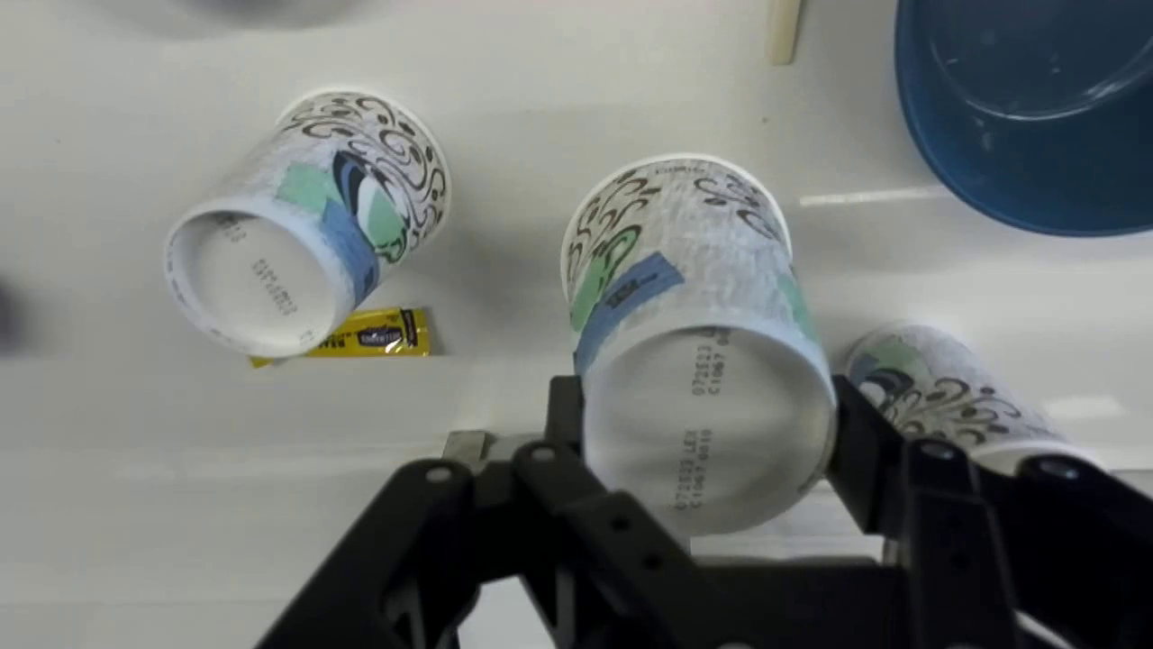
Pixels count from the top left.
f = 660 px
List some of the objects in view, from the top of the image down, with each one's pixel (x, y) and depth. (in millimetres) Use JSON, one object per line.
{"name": "blue bowl", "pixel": [1037, 114], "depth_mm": 285}
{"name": "yellow condiment packet", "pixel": [393, 332], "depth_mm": 368}

